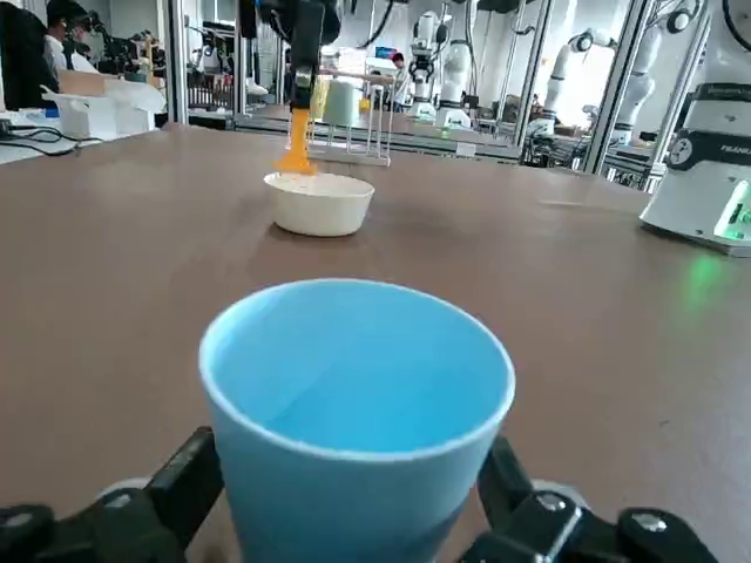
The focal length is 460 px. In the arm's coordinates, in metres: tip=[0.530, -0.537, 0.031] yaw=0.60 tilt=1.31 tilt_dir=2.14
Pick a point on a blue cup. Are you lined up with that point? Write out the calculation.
Blue cup: pixel (360, 395)
Where the gripper would land, going straight down: (353, 435)
Error right in the picture: about 0.001 m
Error up in the picture: about 0.005 m
Picture right, in the arm's axes = (cos(yaw), sin(yaw)) = (cos(0.60), sin(0.60)) = (0.825, 0.565)
Picture up, in the arm's axes = (-sin(yaw), cos(yaw)) = (-0.565, 0.825)
Move = error right * picture right + error up * picture up = 0.001 * (0.825, 0.565) + 0.005 * (-0.565, 0.825) = (-0.002, 0.005) m
New position = tip + move = (0.530, -0.537) + (-0.002, 0.005) = (0.528, -0.532) m
Length of the move = sqrt((-0.002)^2 + 0.005^2) = 0.005 m
Lined up (within 0.02 m)? 0.005 < 0.02, so yes
